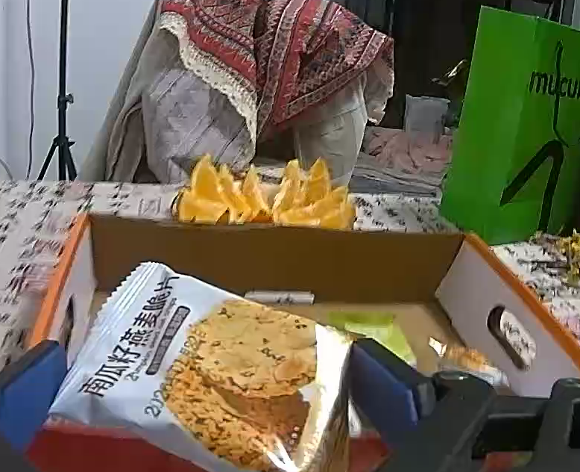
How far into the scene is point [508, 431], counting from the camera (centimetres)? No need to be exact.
Estimated at 10 centimetres.
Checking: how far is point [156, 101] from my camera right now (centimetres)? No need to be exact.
I'd say 111 centimetres.
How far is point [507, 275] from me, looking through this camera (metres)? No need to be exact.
The camera is 0.41 metres from point [507, 275].
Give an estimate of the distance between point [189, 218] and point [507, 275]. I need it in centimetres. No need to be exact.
Straight line: 28 centimetres.
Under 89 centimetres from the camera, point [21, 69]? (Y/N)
N
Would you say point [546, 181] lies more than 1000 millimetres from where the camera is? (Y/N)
N
